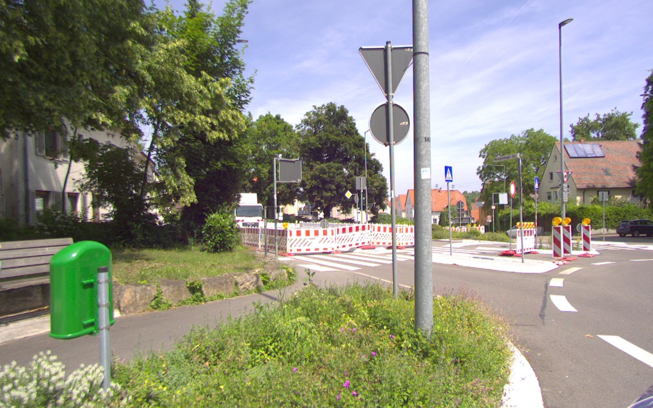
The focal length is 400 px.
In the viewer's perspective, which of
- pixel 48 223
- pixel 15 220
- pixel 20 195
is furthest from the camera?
pixel 20 195

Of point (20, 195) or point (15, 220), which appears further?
point (20, 195)

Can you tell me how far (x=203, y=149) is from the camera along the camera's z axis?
1194cm

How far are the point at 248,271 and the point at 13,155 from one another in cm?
1281

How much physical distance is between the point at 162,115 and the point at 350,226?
9665 mm

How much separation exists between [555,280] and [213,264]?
25.7 feet

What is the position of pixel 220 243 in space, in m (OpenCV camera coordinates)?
(-3.00, 1.07, 11.13)

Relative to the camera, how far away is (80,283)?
616 cm

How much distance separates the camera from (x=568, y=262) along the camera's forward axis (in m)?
13.4

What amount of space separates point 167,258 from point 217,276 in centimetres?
247

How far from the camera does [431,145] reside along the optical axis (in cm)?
383

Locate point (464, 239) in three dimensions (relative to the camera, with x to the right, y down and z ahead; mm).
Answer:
(7784, 1920, 22676)

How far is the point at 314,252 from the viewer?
56.5 ft

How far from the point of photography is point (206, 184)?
12.4 m

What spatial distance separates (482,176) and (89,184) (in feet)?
219

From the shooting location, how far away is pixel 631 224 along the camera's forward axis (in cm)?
3605

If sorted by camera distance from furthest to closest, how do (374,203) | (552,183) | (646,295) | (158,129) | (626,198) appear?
(552,183), (626,198), (374,203), (158,129), (646,295)

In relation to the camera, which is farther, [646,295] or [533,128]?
[533,128]

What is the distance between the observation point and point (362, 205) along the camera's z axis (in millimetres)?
43570

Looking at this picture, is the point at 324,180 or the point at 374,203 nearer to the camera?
the point at 324,180

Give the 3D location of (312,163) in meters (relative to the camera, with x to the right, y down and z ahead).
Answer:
(-1.44, -3.86, 39.55)

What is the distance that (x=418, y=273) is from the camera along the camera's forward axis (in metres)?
10.7

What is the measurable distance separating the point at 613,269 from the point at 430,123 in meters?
11.0
